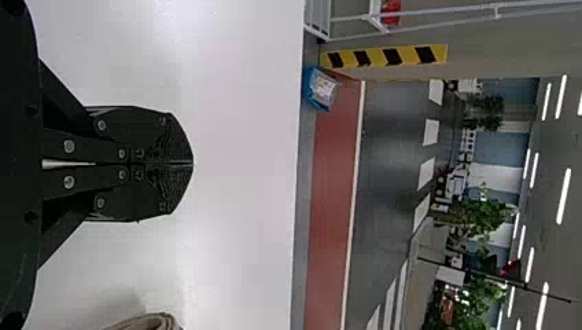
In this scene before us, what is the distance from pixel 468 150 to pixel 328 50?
12.35m

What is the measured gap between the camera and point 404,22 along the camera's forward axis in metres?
1.70

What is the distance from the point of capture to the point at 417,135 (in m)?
5.45

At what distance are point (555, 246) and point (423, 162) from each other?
3.64 metres

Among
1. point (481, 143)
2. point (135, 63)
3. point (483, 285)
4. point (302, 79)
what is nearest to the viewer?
point (135, 63)

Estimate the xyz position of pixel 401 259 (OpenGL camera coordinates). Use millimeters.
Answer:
(2063, -1784, -5537)

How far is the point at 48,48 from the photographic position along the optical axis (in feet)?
0.59

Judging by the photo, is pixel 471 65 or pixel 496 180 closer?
pixel 471 65

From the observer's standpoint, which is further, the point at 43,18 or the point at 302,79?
the point at 302,79

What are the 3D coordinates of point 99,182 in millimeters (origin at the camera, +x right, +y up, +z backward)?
(-74, -7, -114)

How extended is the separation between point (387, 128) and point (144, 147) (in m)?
3.90

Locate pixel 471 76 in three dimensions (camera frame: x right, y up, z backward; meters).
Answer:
(1.293, 0.626, -2.114)

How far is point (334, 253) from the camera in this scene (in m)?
2.87

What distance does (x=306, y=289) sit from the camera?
8.092ft

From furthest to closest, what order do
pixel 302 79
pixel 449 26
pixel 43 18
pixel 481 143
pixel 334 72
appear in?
pixel 481 143 → pixel 334 72 → pixel 302 79 → pixel 449 26 → pixel 43 18

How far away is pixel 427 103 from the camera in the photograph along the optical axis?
586.1 cm

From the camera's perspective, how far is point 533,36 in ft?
4.68

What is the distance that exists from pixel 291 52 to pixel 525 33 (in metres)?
1.63

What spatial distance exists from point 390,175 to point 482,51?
2.73 meters

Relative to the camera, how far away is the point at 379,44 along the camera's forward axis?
71.70 inches

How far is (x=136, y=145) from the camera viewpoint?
137mm

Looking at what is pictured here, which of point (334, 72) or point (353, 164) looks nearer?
point (334, 72)

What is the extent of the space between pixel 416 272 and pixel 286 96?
761.7cm
